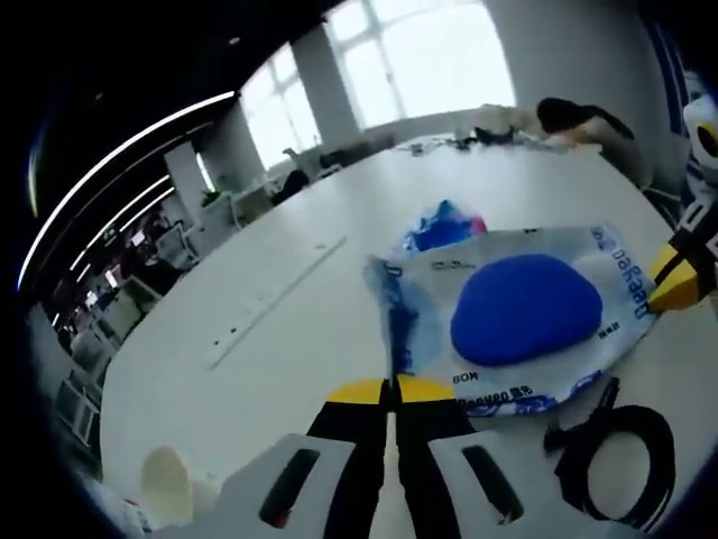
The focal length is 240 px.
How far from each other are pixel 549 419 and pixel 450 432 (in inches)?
4.03

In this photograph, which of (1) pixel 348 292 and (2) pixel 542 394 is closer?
(2) pixel 542 394

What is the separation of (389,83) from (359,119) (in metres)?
0.574

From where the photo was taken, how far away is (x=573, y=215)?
0.866 feet

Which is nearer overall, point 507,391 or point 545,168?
point 507,391

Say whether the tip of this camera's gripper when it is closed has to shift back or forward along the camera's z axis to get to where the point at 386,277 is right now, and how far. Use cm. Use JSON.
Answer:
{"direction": "forward", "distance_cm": 3.5}

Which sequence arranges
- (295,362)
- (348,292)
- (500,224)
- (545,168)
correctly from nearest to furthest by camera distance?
(295,362) → (348,292) → (500,224) → (545,168)

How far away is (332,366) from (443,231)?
19.7 cm

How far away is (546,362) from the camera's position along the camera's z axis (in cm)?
11.0

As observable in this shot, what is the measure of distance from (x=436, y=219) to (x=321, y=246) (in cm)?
20.5

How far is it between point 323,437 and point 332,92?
122.64 inches

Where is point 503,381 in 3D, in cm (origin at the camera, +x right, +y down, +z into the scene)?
(6.8, 5.9, 11.2)

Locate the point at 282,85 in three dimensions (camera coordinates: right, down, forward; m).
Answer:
(-1.434, -2.710, 2.347)

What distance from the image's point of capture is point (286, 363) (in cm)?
20.7

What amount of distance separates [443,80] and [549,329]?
7.840 feet

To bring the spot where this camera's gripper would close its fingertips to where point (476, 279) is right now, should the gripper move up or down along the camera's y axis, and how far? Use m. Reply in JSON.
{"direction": "up", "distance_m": 0.049}

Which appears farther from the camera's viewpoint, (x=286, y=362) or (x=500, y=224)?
(x=500, y=224)

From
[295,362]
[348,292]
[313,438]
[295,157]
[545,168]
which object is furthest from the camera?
[295,157]

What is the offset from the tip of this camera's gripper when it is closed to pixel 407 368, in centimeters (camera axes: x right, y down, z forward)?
(1.7, 0.2, 0.4)

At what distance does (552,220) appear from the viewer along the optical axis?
0.883 ft

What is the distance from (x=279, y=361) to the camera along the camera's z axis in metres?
0.212

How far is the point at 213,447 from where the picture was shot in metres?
0.136

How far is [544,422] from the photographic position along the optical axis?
0.336ft

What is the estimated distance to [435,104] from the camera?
1.794 metres

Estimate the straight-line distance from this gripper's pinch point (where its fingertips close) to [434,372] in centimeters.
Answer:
3.2

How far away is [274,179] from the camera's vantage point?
253.9 centimetres

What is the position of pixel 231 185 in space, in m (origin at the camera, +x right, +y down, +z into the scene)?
(-3.387, -2.027, 4.270)
